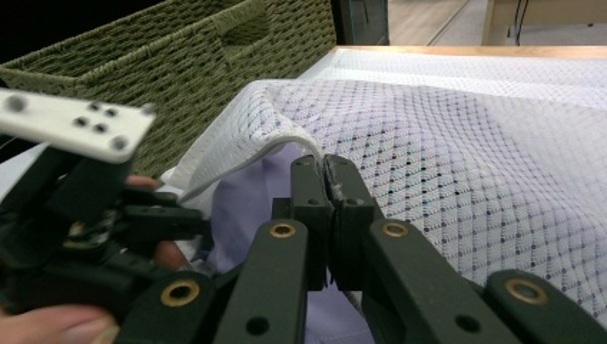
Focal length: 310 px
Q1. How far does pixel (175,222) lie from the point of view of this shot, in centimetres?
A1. 18.2 cm

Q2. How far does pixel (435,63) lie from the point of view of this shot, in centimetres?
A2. 37.5 cm

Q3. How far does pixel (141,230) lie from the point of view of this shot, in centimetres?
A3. 17.8 cm

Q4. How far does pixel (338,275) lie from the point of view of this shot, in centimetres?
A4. 8.2 cm

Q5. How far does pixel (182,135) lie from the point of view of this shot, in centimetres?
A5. 32.5 cm

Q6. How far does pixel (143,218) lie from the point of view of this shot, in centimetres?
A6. 17.6 cm

